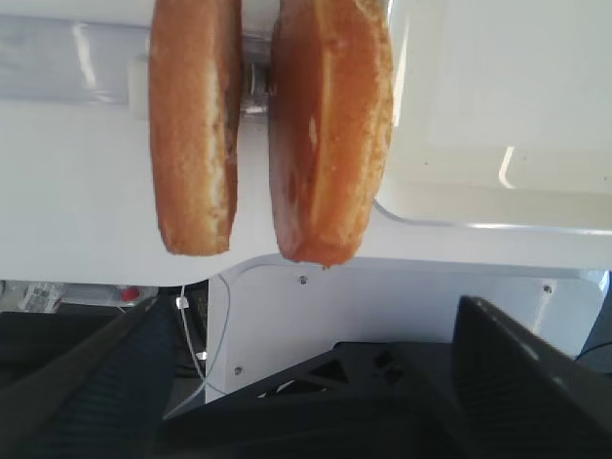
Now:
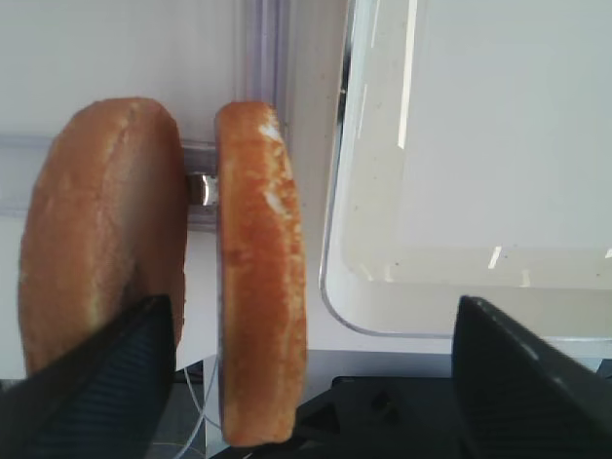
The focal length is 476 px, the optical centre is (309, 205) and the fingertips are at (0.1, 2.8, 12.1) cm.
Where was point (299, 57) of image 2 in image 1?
out of view
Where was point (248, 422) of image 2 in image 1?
[334, 206]
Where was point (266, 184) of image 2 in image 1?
out of view
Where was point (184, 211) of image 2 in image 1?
[238, 99]
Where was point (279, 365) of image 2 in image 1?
[368, 141]
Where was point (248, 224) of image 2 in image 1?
[341, 20]
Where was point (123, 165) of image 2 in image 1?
out of view
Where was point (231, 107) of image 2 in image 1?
out of view
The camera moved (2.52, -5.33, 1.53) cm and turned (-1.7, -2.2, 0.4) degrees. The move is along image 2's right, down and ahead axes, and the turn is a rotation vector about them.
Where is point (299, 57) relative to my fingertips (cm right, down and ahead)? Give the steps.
Same point in image 1: out of view, so can't triangulate
Estimated depth ~ 16.8 cm
Right of the camera = (x - centre x) * depth / focal length = (299 - 309) * 16.8 / 476 = -0.4 cm
Down from the camera = (y - centre y) * depth / focal length = (57 - 205) * 16.8 / 476 = -5.2 cm
Offset = (right, down, depth) - fingertips = (-0.4, -5.2, 16.8) - (0.1, 2.8, 12.1) = (-0.5, -8.0, 4.7) cm
Is that point where the fingertips would close? no
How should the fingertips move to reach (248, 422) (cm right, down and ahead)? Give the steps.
Same point in image 1: (334, 206)
Lens distortion: small
With the camera's turn undone = (334, 206) rotated by (1.7, 2.2, -0.4) degrees = (352, 192)
Shift in y = 192 - 422 = -230 px
Pixels from centre = 192 - 205 = -13 px
Depth = (focal length * move down - pixels from centre * move ahead) / shift = (476 * (-5.33) - (-13) * 1.53) / (-230) = (-2537.08 - (-19.89)) / (-230) = -2517.19 / (-230) = 10.9 cm
Right of the camera = (x - centre x) * depth / focal length = (248 - 309) * 10.9 / 476 = -1.4 cm
Down from the camera = (y - centre y) * depth / focal length = (422 - 205) * 10.9 / 476 = 5.0 cm
Offset = (right, down, depth) - fingertips = (-1.4, 5.0, 10.9) - (0.1, 2.8, 12.1) = (-1.5, 2.2, -1.2) cm
Is that point where the fingertips would close? maybe
